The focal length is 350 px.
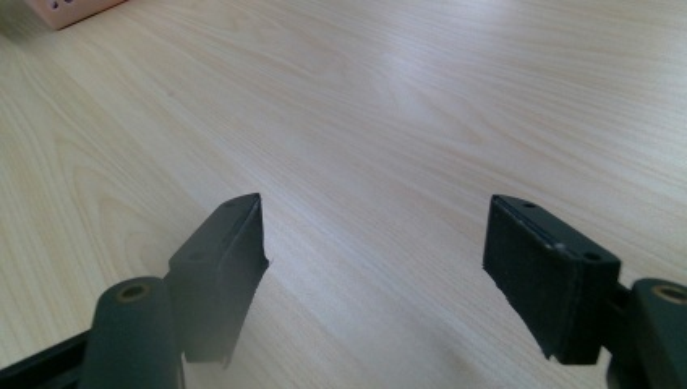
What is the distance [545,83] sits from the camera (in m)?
0.222

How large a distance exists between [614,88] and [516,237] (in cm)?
19.3

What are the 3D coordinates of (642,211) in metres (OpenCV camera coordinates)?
(0.139, 0.007, 0.161)

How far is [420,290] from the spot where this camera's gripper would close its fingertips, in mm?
57

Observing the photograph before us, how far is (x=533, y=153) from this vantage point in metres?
0.189

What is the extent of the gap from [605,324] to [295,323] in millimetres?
112

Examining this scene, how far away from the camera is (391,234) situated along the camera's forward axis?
170 millimetres

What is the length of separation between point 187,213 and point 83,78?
20.0 centimetres

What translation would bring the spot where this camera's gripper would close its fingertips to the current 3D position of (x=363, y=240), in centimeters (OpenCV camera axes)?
(0.1, 1.4, 5.7)

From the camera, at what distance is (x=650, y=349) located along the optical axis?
0.054 meters

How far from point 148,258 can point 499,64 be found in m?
0.247

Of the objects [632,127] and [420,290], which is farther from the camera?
[632,127]

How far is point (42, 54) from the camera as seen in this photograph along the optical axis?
0.329 meters

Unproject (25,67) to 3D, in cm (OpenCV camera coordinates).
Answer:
(-28.9, -11.7, 31.8)

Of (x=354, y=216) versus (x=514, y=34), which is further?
(x=514, y=34)

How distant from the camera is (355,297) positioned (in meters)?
0.153

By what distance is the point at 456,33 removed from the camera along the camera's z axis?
267 millimetres

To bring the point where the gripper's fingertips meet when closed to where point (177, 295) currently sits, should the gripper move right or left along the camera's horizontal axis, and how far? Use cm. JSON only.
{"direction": "left", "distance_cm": 4.0}

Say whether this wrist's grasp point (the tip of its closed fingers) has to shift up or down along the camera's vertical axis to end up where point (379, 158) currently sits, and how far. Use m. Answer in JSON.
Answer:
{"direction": "up", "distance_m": 0.029}

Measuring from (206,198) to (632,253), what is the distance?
208mm

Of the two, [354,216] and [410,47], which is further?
[410,47]

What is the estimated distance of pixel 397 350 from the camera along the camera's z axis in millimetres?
138

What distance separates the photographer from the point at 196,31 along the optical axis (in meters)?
0.321

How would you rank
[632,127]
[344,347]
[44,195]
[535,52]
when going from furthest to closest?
[535,52]
[44,195]
[632,127]
[344,347]

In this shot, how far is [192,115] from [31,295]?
0.447 feet

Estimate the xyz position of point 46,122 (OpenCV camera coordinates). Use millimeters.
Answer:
(-222, -55, 261)

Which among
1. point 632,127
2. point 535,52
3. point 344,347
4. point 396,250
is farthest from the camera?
point 535,52
